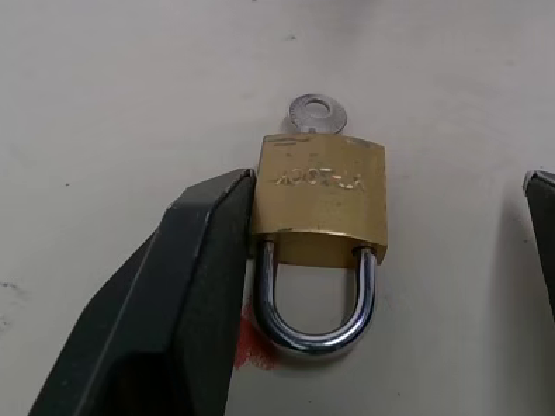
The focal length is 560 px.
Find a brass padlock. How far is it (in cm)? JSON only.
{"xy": [318, 215], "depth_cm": 8.7}
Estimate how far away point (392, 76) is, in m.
0.121
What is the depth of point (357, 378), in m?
0.081
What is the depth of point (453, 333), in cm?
8.6
